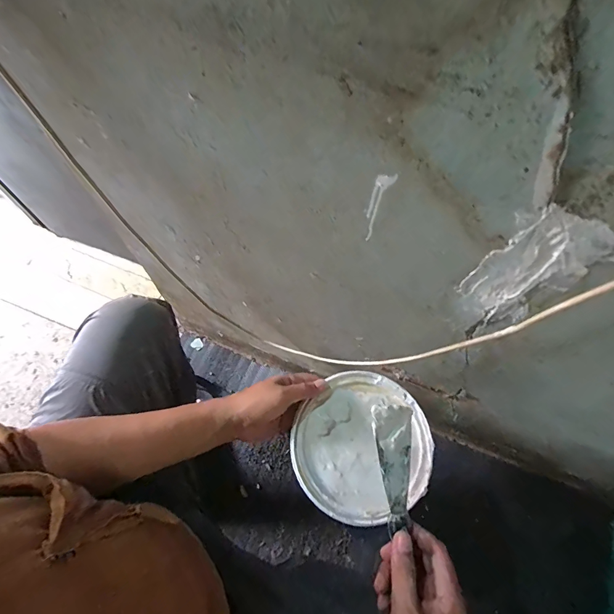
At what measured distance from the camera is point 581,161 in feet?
0.721

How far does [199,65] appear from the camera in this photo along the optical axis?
0.264 metres

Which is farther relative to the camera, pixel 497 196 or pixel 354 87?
pixel 497 196

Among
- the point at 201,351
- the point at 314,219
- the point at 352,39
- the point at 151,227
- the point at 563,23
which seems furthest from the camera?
the point at 201,351

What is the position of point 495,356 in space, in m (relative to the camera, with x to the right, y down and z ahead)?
(0.241, 0.063, 0.448)

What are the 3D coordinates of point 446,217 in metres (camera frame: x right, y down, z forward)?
(0.118, -0.076, 0.298)

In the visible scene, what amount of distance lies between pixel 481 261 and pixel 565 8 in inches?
7.45

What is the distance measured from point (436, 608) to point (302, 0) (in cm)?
47.1

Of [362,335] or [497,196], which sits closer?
[497,196]

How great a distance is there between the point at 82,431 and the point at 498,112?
0.473 metres

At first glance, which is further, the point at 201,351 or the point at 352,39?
the point at 201,351

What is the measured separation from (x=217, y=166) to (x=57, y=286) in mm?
932

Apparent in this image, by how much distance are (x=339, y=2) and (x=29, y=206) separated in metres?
1.073

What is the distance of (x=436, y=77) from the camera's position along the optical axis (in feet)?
0.696

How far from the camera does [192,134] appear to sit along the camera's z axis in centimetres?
33.0

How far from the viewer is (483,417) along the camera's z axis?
2.129ft

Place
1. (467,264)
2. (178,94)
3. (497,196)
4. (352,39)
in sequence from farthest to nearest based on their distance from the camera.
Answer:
(467,264)
(178,94)
(497,196)
(352,39)

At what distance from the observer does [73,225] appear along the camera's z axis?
1.011 metres

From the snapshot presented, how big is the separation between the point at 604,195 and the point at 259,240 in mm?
339

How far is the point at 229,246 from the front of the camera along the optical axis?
492mm

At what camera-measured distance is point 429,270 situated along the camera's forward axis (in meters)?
0.360

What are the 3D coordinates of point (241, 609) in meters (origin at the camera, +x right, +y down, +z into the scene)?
(-0.086, 0.402, 0.465)

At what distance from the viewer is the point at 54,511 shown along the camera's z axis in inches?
10.66
